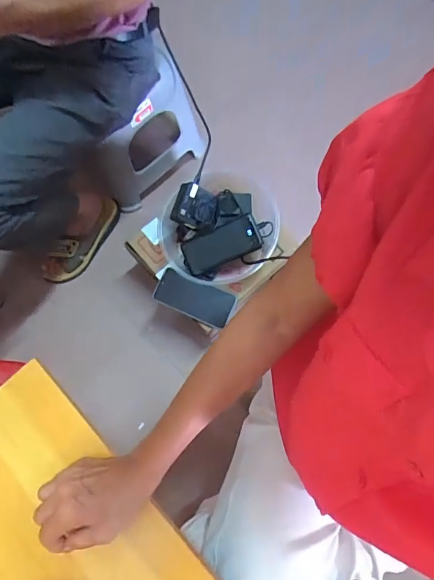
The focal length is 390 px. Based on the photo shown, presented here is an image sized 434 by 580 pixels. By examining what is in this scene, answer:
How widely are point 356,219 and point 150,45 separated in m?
0.651

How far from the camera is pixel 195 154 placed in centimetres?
108.8

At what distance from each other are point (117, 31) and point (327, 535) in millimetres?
762

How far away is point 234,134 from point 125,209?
1.398 feet

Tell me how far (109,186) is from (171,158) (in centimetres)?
18.1

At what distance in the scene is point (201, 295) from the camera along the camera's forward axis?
31.25 inches

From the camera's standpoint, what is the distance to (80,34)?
1.908 ft

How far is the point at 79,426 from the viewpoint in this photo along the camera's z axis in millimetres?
459

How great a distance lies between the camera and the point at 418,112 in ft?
0.712

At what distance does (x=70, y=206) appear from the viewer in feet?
2.921

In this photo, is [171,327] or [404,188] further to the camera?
[171,327]

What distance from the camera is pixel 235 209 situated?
79.1 cm

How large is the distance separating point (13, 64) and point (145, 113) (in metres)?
0.271

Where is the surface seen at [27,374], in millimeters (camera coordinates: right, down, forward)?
(-220, 98, 454)

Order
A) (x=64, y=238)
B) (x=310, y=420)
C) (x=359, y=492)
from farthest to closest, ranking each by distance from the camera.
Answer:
1. (x=64, y=238)
2. (x=310, y=420)
3. (x=359, y=492)

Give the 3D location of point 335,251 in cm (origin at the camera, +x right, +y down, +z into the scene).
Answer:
(8.6, -2.8, 28.2)

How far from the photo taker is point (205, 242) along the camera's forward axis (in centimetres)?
78.0

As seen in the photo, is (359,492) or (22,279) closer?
(359,492)

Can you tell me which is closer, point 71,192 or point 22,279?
point 71,192

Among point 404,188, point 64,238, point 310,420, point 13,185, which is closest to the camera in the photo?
point 404,188

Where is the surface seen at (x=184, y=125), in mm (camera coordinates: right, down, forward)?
(-83, -419, 1000)

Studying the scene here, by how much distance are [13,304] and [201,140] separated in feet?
2.200

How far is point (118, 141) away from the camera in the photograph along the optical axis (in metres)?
0.834
